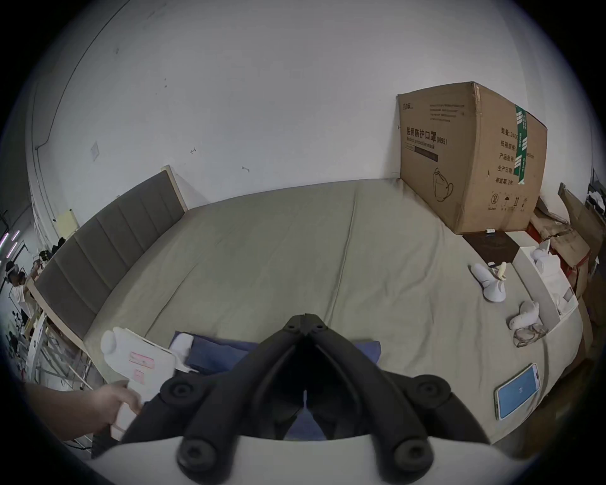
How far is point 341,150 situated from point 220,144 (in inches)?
28.35

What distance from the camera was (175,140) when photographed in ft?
2.891

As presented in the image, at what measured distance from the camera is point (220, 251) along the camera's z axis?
60.9 cm

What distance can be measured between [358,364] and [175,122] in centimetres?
141.0

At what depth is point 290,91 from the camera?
71.9 cm

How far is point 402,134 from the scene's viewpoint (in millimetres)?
761

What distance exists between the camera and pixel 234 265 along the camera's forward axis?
0.531 metres

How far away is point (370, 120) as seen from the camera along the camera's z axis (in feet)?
2.544

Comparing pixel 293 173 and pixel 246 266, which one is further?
pixel 293 173

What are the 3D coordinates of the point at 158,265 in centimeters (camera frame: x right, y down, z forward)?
(-63.6, 10.0, 62.0)

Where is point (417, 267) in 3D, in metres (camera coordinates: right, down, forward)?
(0.293, 0.064, 0.397)

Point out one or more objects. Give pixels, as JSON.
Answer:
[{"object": "box", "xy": [459, 157]}]

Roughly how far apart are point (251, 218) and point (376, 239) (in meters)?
0.534

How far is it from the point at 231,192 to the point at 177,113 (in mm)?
688

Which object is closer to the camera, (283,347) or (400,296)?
(283,347)

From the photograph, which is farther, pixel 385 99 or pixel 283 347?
pixel 385 99

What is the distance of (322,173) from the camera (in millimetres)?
989

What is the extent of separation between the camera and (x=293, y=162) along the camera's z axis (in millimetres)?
968
